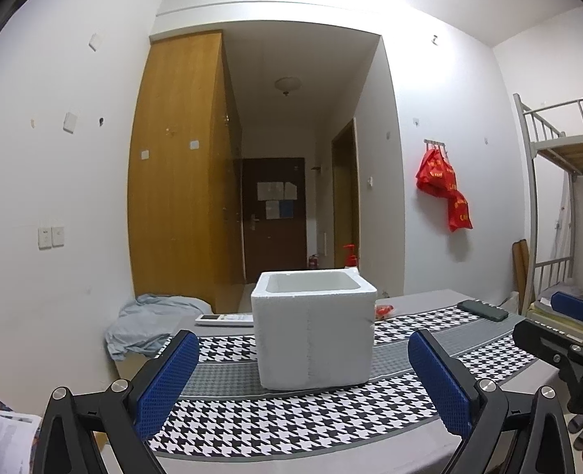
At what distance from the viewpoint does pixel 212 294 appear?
154.5cm

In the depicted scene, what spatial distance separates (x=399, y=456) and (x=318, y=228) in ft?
12.663

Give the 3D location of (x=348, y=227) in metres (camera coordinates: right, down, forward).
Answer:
(0.706, -0.121, 3.079)

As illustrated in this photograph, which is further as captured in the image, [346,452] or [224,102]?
[224,102]

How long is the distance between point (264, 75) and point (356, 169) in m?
1.409

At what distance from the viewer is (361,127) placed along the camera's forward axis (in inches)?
85.05

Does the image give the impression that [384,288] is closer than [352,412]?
No

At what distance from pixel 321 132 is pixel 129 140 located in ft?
9.410

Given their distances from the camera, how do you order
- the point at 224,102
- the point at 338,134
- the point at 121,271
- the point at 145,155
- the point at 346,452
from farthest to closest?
the point at 338,134, the point at 224,102, the point at 145,155, the point at 121,271, the point at 346,452

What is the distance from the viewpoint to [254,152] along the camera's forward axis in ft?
13.140

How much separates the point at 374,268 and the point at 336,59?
199.4 cm

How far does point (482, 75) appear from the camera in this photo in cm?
159.0

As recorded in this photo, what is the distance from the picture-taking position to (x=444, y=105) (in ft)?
5.101

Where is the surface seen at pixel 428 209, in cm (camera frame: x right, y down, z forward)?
(94.7, -20.7, 157.3)

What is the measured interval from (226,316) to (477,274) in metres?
2.004

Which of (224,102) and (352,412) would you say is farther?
(224,102)

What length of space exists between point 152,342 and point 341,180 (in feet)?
8.830

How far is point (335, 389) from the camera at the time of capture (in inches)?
13.36

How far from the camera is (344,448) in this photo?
0.214 metres

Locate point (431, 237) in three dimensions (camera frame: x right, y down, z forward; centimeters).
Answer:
(98.2, -1.2, 158.7)

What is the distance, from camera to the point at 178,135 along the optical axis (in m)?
1.455

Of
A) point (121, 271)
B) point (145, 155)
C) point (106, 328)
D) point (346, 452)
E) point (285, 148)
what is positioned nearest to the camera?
point (346, 452)

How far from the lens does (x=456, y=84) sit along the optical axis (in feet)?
5.123
